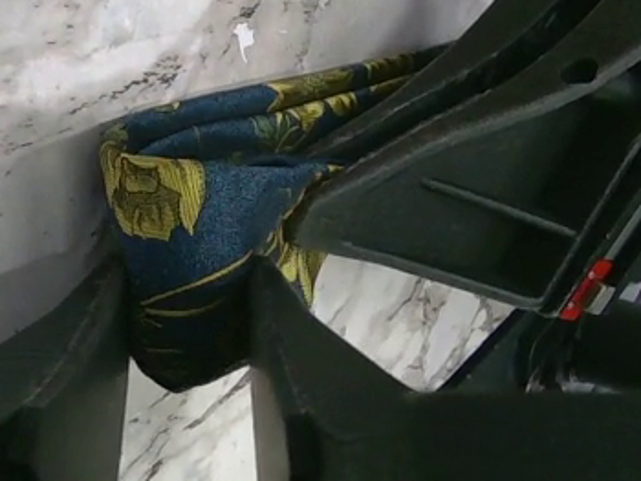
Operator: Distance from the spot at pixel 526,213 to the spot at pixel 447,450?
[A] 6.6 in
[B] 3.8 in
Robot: A
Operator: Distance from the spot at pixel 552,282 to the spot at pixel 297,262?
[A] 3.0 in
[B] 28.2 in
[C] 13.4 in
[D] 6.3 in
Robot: A
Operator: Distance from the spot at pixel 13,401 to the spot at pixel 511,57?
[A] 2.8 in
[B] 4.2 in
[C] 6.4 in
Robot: C
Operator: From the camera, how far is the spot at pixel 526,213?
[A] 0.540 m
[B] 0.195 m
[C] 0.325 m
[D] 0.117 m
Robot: B
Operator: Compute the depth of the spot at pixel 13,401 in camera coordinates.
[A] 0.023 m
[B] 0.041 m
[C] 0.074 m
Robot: C
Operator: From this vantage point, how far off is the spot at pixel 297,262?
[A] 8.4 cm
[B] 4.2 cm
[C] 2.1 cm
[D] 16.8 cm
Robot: D
